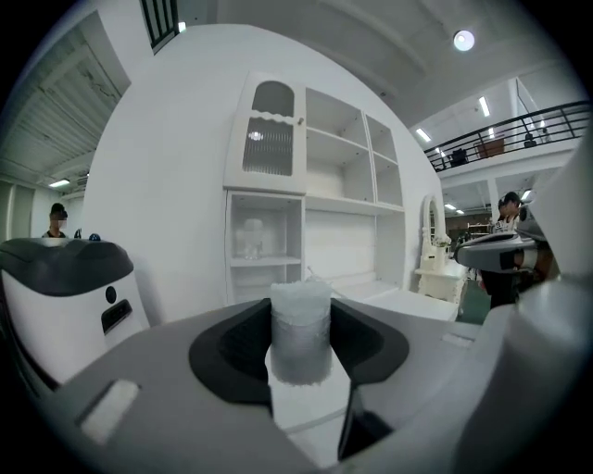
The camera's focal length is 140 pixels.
depth to the short frosted white cylinder at <299, 332>: 7.2 cm
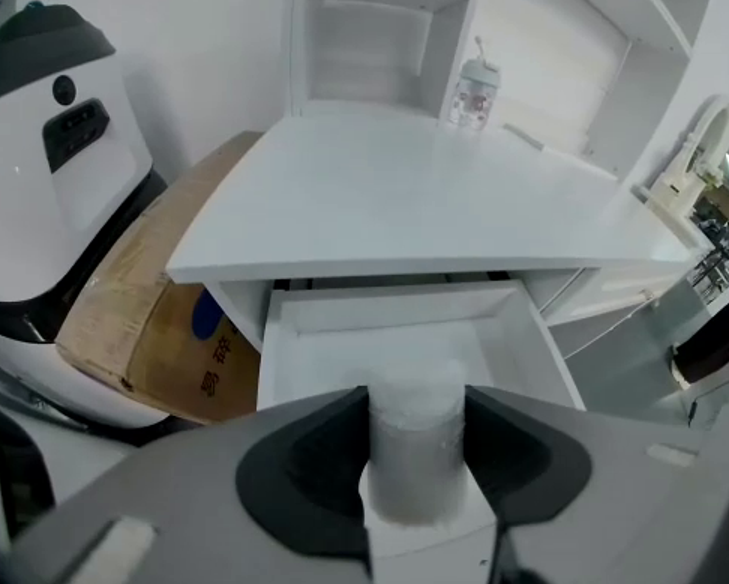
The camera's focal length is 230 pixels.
depth to the open drawer at <522, 329>: 27.5 cm
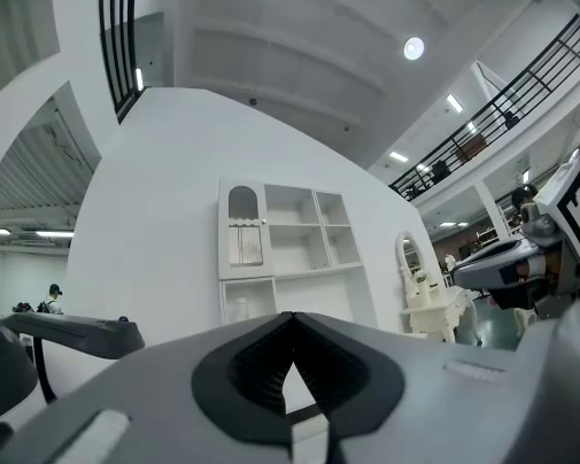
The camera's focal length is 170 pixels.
depth to the freestanding white partition wall at <152, 207>: 101.1 cm
